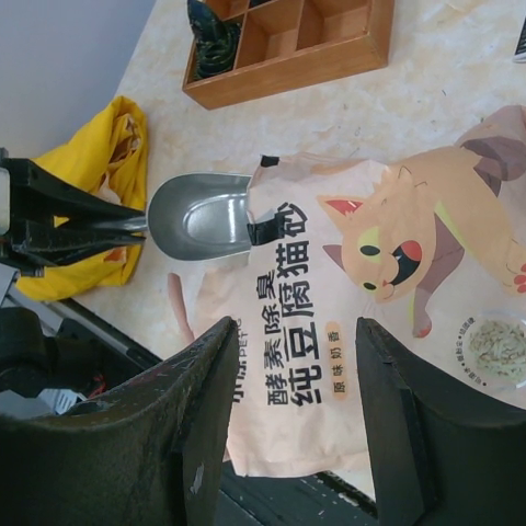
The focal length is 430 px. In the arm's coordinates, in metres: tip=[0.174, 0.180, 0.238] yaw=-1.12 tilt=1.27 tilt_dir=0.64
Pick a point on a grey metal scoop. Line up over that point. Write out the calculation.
Grey metal scoop: at (196, 214)
Where the gripper would land: (452, 377)
Error right in the picture: about -0.201 m
Error up in the picture: about 0.153 m
Picture right, in the arm's axes = (cos(yaw), sin(yaw)) = (cos(-1.12), sin(-1.12)) = (0.436, -0.900)
Picture up, in the arm's axes = (-sin(yaw), cos(yaw)) = (0.900, 0.436)
Move = error right * picture right + error up * picture up = -0.201 * (0.436, -0.900) + 0.153 * (0.900, 0.436) = (0.050, 0.248) m
Goal = tip + move = (0.174, 0.180) + (0.050, 0.248) = (0.224, 0.428) m
Distance to move = sqrt(0.050^2 + 0.248^2) = 0.253 m
Already lined up (within 0.02 m)? 0.253 >= 0.02, so no
